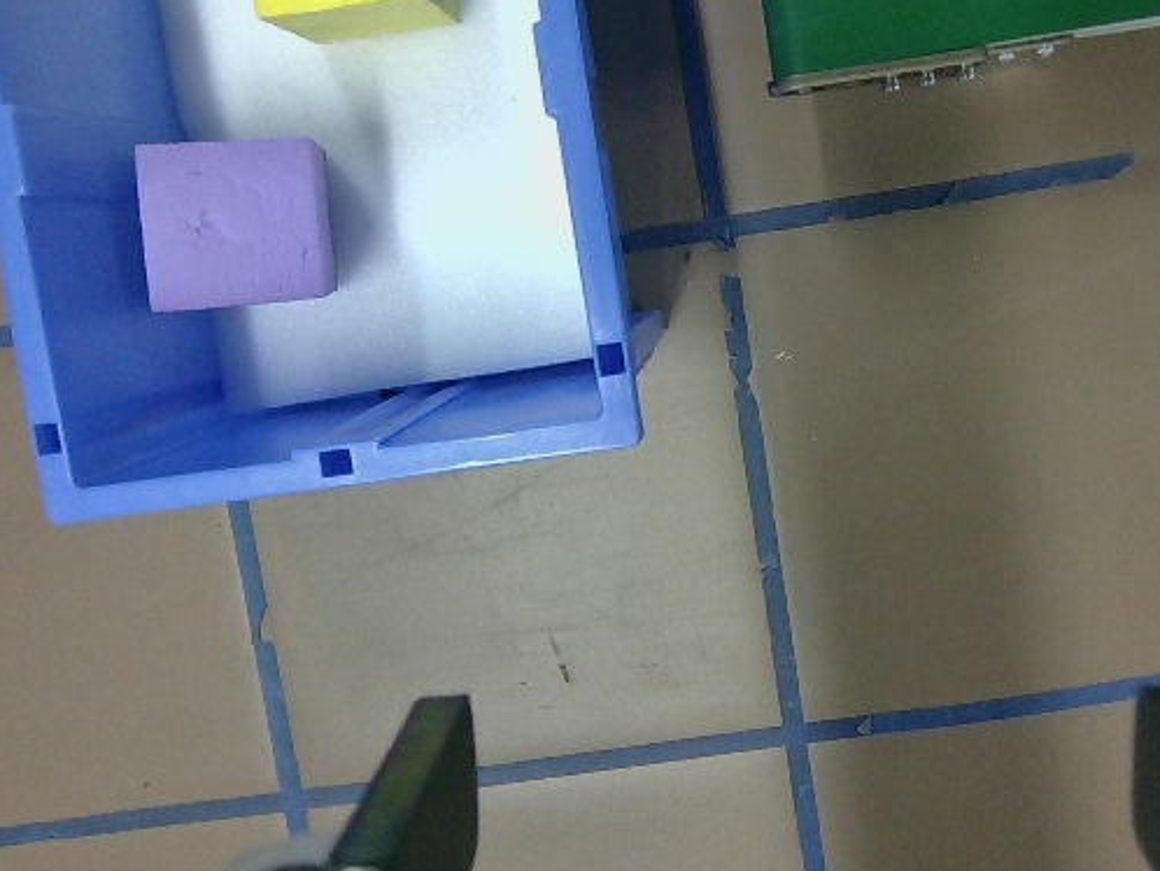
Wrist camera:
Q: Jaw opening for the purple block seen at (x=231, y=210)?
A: 63 millimeters
